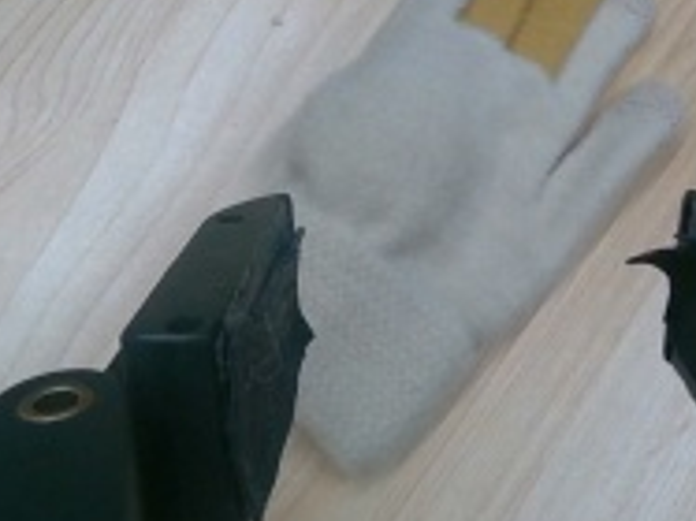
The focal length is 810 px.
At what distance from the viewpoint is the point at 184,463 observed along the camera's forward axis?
0.265 feet

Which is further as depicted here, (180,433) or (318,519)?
(318,519)

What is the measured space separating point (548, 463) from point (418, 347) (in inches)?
2.07

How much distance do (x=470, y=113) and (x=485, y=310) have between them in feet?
0.202

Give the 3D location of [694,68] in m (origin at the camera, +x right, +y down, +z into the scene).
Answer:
(0.123, -0.068, 0.277)

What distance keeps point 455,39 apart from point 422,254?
0.240ft

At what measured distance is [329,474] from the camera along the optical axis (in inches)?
8.99

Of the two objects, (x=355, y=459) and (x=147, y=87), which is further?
(x=147, y=87)

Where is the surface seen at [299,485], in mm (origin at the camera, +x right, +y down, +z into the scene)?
(-13, 63, 227)

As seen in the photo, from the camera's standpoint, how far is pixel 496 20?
0.262 metres

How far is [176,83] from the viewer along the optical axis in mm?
266

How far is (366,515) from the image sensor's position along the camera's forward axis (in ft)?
0.739

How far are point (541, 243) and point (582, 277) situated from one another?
18 mm

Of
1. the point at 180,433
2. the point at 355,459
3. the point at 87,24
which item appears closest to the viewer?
the point at 180,433

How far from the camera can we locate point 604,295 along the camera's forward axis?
249 millimetres

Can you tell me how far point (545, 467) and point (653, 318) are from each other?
2.34 inches

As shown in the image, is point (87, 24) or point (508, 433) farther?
point (87, 24)

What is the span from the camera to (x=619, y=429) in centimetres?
23.6

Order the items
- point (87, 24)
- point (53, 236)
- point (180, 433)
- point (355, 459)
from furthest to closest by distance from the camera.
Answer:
point (87, 24) > point (53, 236) > point (355, 459) > point (180, 433)

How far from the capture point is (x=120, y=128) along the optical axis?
0.853ft

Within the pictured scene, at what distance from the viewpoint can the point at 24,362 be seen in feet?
0.771

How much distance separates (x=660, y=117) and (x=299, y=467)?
0.522 ft

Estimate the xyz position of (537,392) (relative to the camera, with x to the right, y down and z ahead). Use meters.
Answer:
(0.057, 0.040, 0.238)
